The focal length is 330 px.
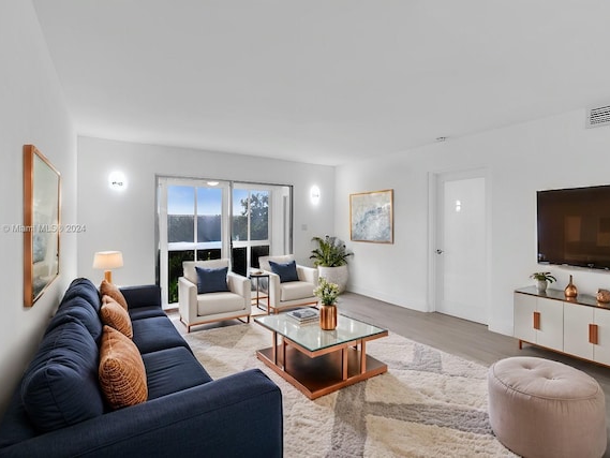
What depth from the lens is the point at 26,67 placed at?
64.5 inches

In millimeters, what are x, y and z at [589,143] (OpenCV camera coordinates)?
(2762, -835, 3324)

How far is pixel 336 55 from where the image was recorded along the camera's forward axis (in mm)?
2267

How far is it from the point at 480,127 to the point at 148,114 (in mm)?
3718

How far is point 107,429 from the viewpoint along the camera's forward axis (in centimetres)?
115

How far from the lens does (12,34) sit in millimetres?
1413

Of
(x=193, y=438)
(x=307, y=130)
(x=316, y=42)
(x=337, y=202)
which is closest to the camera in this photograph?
(x=193, y=438)

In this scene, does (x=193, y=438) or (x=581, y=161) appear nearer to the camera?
(x=193, y=438)

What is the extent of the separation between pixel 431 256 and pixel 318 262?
2.01m

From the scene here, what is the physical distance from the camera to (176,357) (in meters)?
2.24

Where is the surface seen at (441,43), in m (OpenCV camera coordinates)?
(0.86, -1.17, 2.13)

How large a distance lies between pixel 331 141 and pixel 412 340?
272 centimetres

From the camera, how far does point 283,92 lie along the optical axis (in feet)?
9.50

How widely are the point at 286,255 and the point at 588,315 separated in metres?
3.85

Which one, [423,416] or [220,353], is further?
[220,353]

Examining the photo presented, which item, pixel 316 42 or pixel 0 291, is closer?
pixel 0 291

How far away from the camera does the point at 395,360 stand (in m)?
3.17

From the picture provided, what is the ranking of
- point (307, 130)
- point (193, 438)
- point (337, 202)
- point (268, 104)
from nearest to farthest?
1. point (193, 438)
2. point (268, 104)
3. point (307, 130)
4. point (337, 202)

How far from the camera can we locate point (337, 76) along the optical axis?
259 cm

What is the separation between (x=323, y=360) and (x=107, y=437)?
2.16 metres

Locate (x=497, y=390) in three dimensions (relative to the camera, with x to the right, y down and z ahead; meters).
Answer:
(1.18, 0.99, 2.08)

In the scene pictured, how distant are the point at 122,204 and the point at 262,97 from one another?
270cm

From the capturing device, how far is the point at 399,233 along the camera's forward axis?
17.4 ft
